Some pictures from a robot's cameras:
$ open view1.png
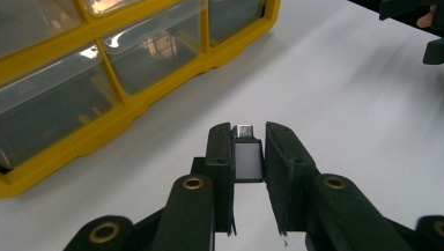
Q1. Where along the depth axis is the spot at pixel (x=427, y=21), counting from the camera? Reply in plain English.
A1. I'd say 0.295 m.

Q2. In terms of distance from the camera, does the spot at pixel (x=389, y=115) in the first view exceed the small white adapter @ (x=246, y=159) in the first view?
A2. yes

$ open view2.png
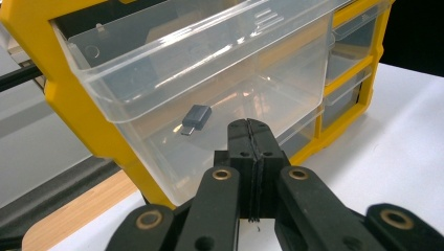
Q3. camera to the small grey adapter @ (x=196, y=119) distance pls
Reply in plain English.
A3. Maybe 0.145 m.

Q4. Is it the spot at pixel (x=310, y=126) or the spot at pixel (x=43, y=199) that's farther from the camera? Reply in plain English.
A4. I think the spot at pixel (x=43, y=199).

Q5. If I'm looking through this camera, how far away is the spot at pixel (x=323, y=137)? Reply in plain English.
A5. Looks like 0.370 m.

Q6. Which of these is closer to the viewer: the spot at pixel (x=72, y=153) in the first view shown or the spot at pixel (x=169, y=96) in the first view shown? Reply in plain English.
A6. Pretty sure it's the spot at pixel (x=72, y=153) in the first view shown.

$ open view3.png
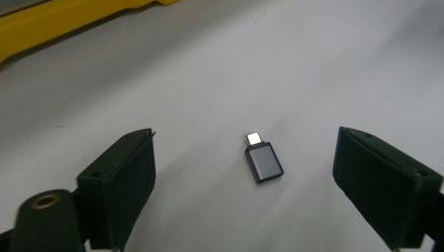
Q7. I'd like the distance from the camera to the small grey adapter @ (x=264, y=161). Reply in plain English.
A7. Roughly 0.121 m from the viewpoint.

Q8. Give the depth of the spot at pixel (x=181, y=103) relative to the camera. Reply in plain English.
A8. The depth is 0.140 m.

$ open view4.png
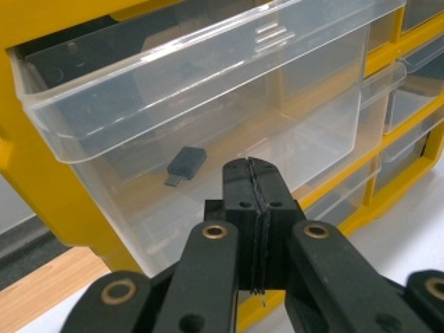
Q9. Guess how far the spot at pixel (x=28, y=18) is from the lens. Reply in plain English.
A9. Somewhere near 0.092 m.

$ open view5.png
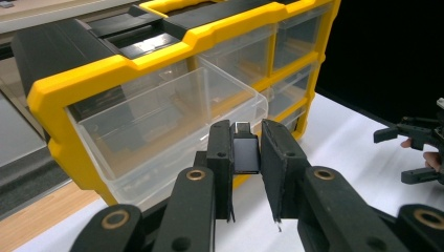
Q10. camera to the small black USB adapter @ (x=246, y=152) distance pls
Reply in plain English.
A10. Maybe 0.093 m.

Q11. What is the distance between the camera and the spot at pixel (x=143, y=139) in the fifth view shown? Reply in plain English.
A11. 0.207 m.

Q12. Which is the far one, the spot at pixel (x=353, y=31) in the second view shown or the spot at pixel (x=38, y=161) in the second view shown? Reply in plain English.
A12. The spot at pixel (x=38, y=161) in the second view shown is further.

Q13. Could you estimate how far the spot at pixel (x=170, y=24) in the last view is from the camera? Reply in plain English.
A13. About 0.228 m.

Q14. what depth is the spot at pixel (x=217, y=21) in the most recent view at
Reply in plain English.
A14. 0.225 m from the camera.

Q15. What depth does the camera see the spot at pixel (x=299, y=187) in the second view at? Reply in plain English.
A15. The depth is 0.067 m.

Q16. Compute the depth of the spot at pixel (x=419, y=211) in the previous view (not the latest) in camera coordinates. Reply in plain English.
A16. Approximately 0.364 m.

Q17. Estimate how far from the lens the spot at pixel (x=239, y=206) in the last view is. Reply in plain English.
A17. Estimated at 0.414 m.

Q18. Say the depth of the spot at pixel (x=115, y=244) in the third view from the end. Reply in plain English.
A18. It's roughly 0.064 m from the lens.

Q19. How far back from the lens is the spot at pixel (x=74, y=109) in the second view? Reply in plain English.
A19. About 0.134 m from the camera.

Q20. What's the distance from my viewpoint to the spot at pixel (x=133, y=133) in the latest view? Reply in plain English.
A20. That's 0.196 m.

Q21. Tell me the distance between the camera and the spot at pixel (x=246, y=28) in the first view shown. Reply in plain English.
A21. Somewhere near 0.354 m.

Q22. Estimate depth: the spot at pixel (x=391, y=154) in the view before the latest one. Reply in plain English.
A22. Around 0.306 m.

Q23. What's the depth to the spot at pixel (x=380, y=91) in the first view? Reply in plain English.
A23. I'd estimate 0.324 m.

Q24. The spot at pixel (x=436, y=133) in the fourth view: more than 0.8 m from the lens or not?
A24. no

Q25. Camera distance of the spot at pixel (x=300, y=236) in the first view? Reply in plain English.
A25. Around 0.218 m.

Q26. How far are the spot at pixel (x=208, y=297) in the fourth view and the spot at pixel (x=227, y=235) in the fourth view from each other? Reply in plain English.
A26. They're about 0.021 m apart.

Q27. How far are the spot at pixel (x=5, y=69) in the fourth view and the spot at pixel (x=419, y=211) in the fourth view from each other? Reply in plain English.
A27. Looks like 0.417 m.

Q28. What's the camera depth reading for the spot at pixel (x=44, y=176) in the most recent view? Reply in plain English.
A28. Approximately 1.272 m.

